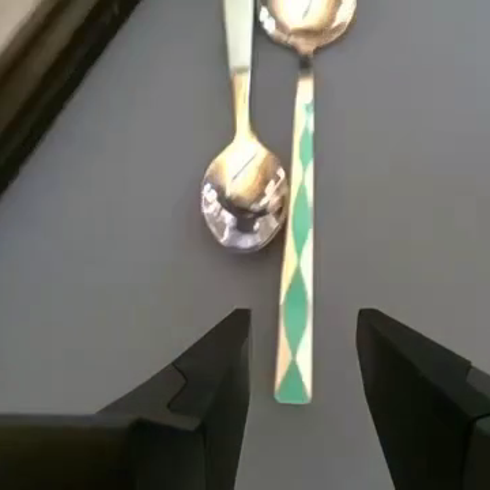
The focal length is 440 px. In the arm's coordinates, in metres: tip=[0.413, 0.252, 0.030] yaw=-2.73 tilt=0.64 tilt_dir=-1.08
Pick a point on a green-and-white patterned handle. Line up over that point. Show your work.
Green-and-white patterned handle: at (297, 259)
Spot straight below the gripper: (301, 335)
Error right in the image ≈ -0.001 m
Error up in the image ≈ 0.022 m
Image right, in the arm's axes = (cos(yaw), sin(yaw)) = (cos(-2.73), sin(-2.73)) = (-0.916, -0.400)
Image up, in the arm's axes = (-sin(yaw), cos(yaw)) = (0.400, -0.916)
Move = error right × image right + error up × image up = -0.001 × (-0.916, -0.400) + 0.022 × (0.400, -0.916) = (0.010, -0.020) m
Target = tip + move = (0.413, 0.252) + (0.010, -0.020) = (0.423, 0.232) m
Distance to move = √(0.010² + (-0.020)²) = 0.022 m
Lined up to begin with (within 0.02 m)? 0.022 ≥ 0.02, so no
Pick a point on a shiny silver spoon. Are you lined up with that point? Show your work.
Shiny silver spoon: at (245, 204)
Spot straight below the gripper: (301, 335)
Error right in the image ≈ -0.016 m
Error up in the image ≈ 0.039 m
Image right, in the arm's axes = (cos(yaw), sin(yaw)) = (cos(-2.73), sin(-2.73)) = (-0.916, -0.400)
Image up, in the arm's axes = (-sin(yaw), cos(yaw)) = (0.400, -0.916)
Move = error right × image right + error up × image up = -0.016 × (-0.916, -0.400) + 0.039 × (0.400, -0.916) = (0.030, -0.029) m
Target = tip + move = (0.413, 0.252) + (0.030, -0.029) = (0.443, 0.223) m
Distance to move = √(0.030² + (-0.029)²) = 0.042 m
Lined up (within 0.02 m)? 0.042 ≥ 0.02, so no
